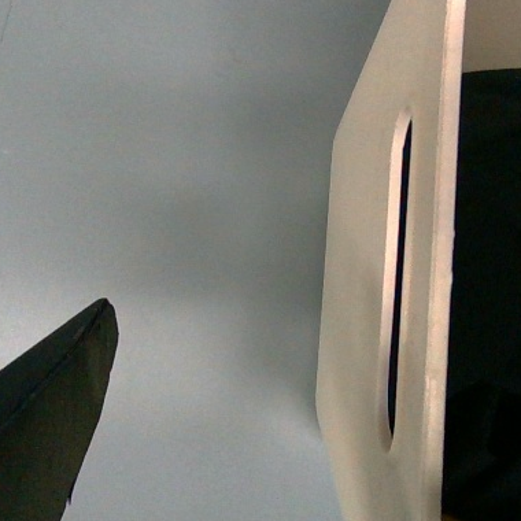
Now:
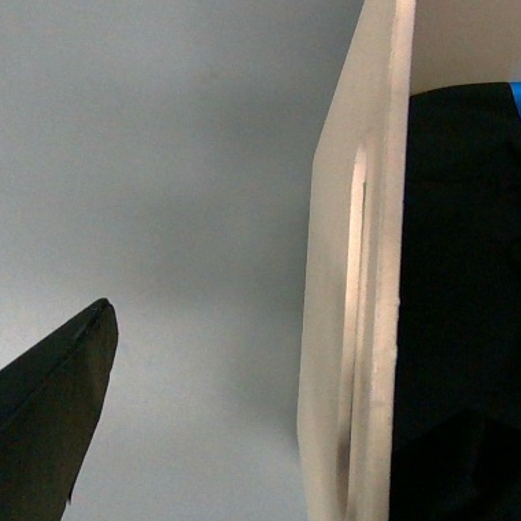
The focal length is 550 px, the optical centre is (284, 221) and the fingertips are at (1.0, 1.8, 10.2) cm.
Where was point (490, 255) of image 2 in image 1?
[506, 236]
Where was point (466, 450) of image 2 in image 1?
[481, 421]
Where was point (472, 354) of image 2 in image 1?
[488, 331]
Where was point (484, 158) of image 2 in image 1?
[501, 141]
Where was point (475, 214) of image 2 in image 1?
[491, 196]
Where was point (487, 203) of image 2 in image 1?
[503, 185]
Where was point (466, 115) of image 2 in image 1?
[484, 100]
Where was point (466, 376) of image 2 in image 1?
[482, 351]
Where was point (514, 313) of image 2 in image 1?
out of view
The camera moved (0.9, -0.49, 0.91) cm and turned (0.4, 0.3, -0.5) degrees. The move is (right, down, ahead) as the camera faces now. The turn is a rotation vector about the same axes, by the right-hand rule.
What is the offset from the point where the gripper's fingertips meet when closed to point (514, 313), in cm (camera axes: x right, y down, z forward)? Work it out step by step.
In image 1: out of view, so can't triangulate
Depth by eye: about 24.5 cm
Right of the camera: about 10.4 cm
Down from the camera: about 4.1 cm
Offset = (right, down, depth) - fingertips = (10.4, 4.1, 24.5) - (1.0, 1.8, 10.2) = (9.4, 2.3, 14.3) cm
If I closed now, would that point be between the fingertips? no
